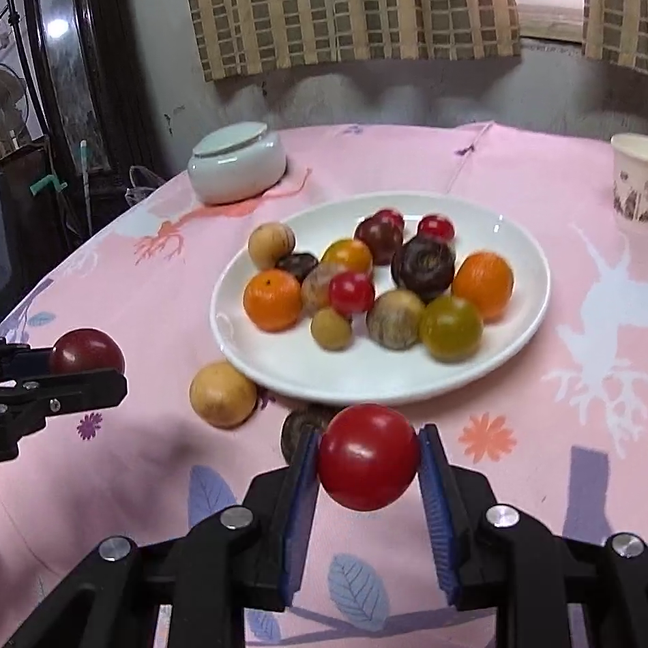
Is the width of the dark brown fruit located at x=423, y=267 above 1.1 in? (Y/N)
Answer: Y
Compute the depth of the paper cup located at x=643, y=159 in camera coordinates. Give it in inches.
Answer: The paper cup located at x=643, y=159 has a depth from the camera of 12 in.
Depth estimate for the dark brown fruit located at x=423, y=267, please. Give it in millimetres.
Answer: In this image, the depth of the dark brown fruit located at x=423, y=267 is roughly 282 mm.
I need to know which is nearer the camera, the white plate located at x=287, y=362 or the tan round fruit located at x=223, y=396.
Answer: From the camera's viewpoint, the closer of the white plate located at x=287, y=362 and the tan round fruit located at x=223, y=396 is the tan round fruit.
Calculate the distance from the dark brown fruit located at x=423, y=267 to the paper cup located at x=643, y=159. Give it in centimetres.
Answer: The distance separating the dark brown fruit located at x=423, y=267 and the paper cup located at x=643, y=159 is roughly 25 cm.
